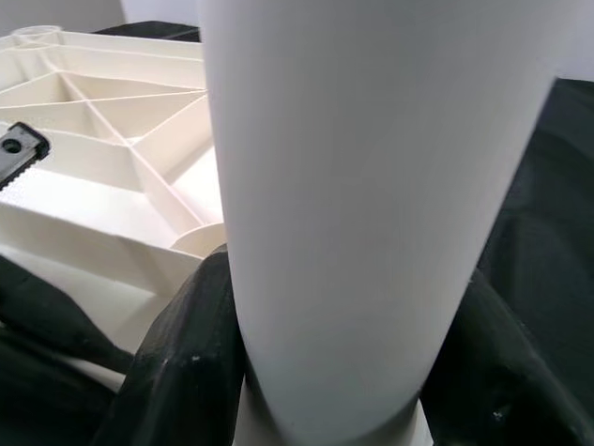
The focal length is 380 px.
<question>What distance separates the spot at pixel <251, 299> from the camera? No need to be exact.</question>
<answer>6cm</answer>
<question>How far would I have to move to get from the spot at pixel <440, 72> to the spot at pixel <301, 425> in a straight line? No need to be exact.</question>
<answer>6cm</answer>
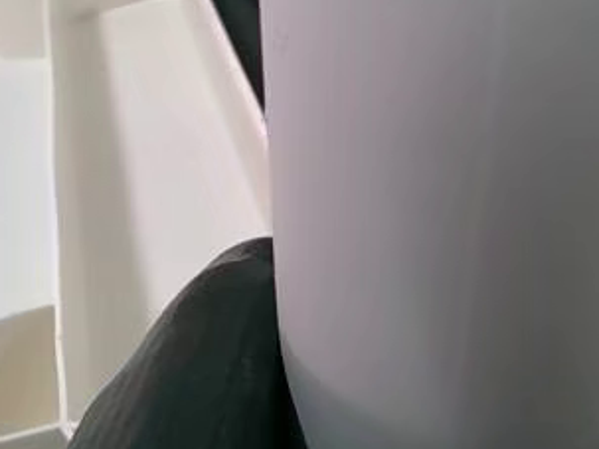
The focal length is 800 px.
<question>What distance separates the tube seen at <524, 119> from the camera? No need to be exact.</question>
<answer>5cm</answer>
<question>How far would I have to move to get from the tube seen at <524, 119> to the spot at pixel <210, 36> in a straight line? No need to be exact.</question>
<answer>21cm</answer>
